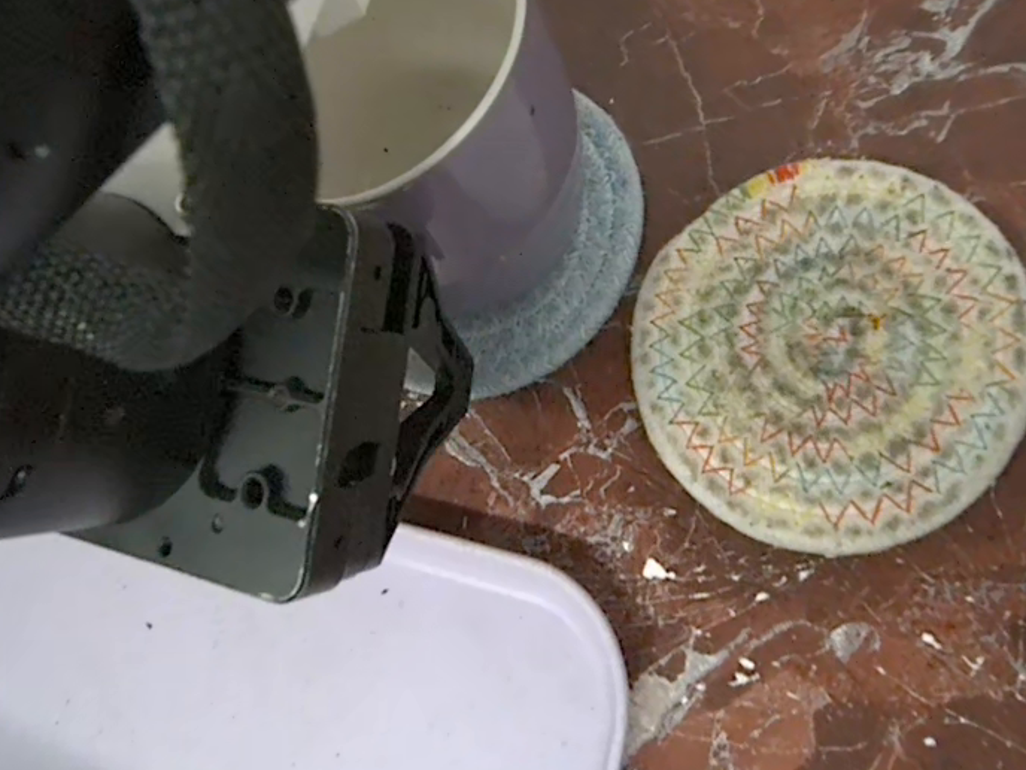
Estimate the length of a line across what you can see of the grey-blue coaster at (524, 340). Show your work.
Real size ≈ 8.4 cm
Opposite edges: (490, 395), (628, 145)
Size in the image = √((628 − 490)² + (395 − 145)²) = 286 px
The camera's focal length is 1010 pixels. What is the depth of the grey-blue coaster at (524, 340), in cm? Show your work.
Distance = focal length × real size / size in the image = 1010 × 8.4 / 286 = 29.7 cm
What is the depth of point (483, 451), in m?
0.300
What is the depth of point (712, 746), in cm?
25.6
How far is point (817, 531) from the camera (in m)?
0.259
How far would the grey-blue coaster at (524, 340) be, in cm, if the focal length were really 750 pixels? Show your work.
Distance = focal length × real size / size in the image = 750 × 8.4 / 286 = 22.0 cm
